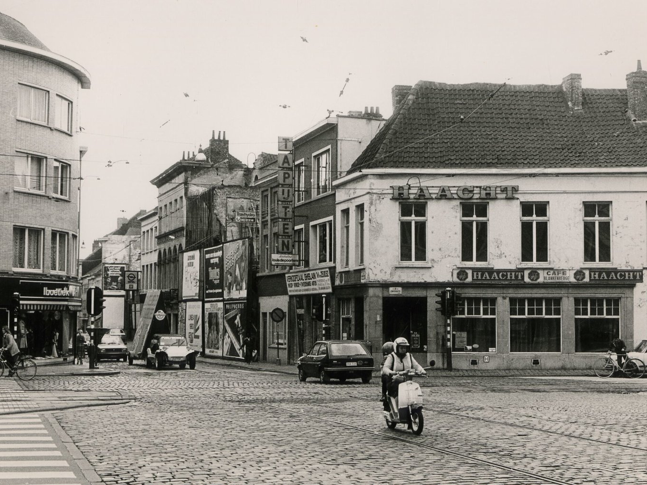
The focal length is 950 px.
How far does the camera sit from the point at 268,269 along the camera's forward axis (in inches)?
1996

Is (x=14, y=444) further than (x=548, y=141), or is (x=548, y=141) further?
(x=548, y=141)

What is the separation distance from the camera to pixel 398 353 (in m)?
15.2

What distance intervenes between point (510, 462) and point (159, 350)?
31070 millimetres

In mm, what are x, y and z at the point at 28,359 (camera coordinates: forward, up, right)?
(33034, -4074, -10297)

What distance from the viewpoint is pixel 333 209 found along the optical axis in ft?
138

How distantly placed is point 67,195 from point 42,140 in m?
2.90

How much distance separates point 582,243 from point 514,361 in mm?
5348

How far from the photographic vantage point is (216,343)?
57.5 metres

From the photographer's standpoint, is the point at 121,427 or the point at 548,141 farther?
the point at 548,141

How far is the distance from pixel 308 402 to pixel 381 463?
1008 centimetres

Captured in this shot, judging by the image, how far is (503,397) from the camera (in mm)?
22783

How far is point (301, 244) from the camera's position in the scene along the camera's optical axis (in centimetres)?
4644

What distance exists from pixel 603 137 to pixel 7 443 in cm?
3082

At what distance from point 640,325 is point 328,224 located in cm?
1420

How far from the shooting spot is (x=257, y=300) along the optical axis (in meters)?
52.4

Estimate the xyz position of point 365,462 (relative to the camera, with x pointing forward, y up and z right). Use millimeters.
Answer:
(11592, -2702, 515)

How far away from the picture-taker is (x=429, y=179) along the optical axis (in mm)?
37736

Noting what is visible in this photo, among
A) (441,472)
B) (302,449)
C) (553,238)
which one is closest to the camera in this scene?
(441,472)

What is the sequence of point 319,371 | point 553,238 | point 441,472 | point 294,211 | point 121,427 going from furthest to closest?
point 294,211 > point 553,238 > point 319,371 > point 121,427 > point 441,472

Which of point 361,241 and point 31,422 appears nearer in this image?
point 31,422

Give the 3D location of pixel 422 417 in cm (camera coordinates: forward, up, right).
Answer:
(1440, -267, 151)

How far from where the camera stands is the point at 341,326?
40935mm
